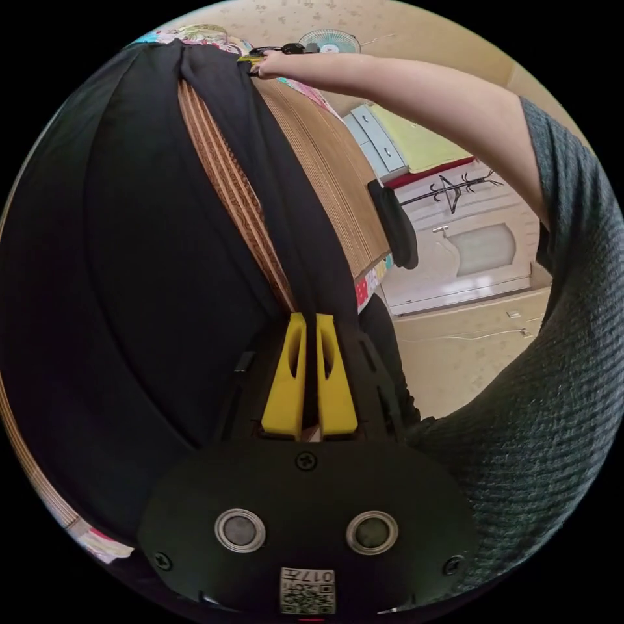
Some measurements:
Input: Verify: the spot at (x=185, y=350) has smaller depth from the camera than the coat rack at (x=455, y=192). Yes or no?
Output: Yes.
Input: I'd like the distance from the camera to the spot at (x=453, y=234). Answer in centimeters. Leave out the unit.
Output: 180.2
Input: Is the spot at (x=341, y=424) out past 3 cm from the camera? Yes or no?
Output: Yes.
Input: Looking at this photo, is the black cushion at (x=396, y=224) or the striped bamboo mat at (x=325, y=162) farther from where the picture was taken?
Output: black cushion
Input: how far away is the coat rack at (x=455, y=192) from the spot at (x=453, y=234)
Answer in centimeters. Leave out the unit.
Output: 54.8
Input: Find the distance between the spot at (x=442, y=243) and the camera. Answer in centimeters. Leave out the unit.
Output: 193.9
